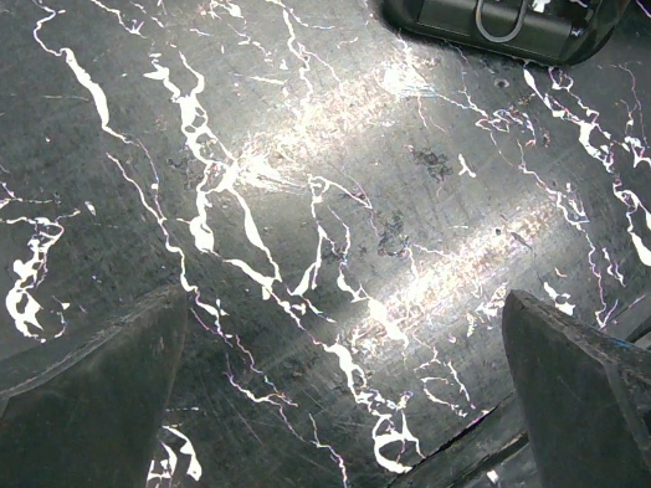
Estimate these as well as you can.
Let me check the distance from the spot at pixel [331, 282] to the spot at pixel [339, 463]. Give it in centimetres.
Approx. 10.7cm
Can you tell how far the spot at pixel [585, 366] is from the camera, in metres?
Approx. 0.097m
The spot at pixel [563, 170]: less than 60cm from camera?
Yes
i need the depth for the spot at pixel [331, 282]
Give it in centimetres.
Approx. 31.7cm
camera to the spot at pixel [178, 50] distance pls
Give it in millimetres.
Approx. 310mm
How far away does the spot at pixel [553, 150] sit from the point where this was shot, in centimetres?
Approx. 32.5cm
